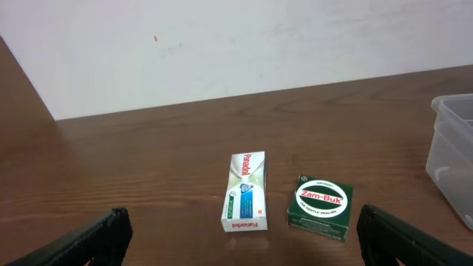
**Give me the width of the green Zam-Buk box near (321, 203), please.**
Around 6.1 centimeters, I'd say.

